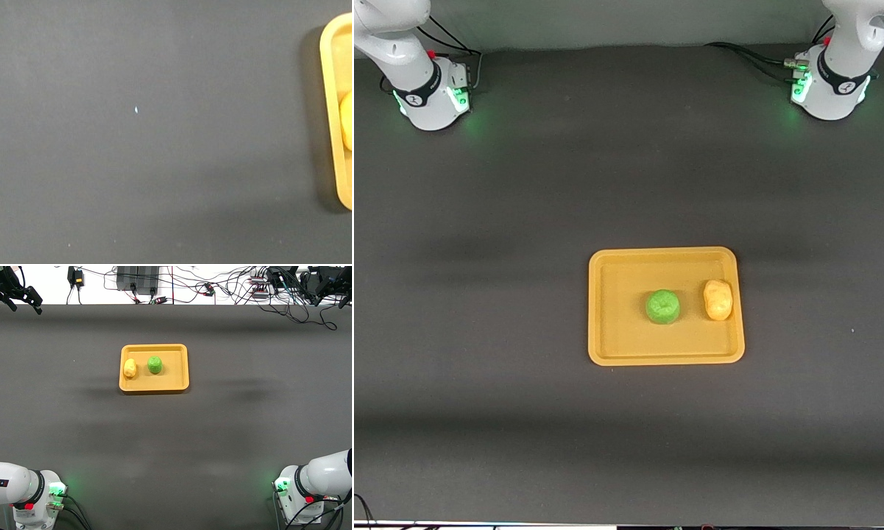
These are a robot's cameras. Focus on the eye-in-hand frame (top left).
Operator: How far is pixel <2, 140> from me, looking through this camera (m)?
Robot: 0.512 metres.
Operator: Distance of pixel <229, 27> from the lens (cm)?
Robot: 52.3 centimetres.
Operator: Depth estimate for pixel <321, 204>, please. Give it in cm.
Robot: 55.7 centimetres.
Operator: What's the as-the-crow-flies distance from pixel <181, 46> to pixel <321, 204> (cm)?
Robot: 30.1 centimetres.
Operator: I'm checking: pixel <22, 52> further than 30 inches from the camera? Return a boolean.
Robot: False
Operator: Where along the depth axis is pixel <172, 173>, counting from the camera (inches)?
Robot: 21.1 inches.
